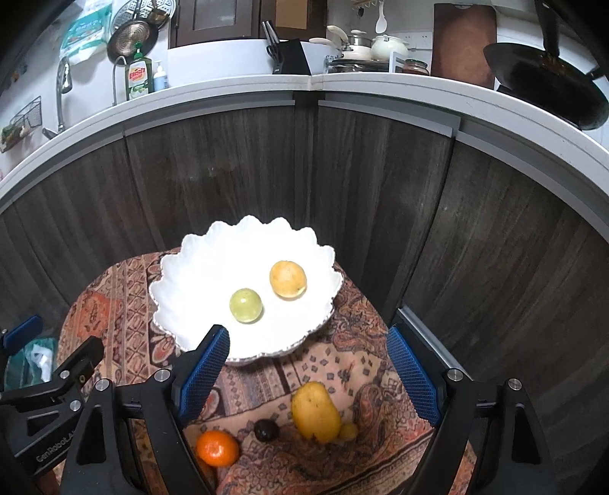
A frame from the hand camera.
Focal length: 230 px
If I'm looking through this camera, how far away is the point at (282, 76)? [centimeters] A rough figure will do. The depth is 39 cm.
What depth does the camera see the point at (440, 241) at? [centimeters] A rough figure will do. The depth is 31 cm.
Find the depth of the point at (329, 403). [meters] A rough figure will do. It's about 0.22 m away.
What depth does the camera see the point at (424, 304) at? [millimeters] 369 mm or so.
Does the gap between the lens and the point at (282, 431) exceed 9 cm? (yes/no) yes
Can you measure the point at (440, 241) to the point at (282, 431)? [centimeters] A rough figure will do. It comes to 33 cm.
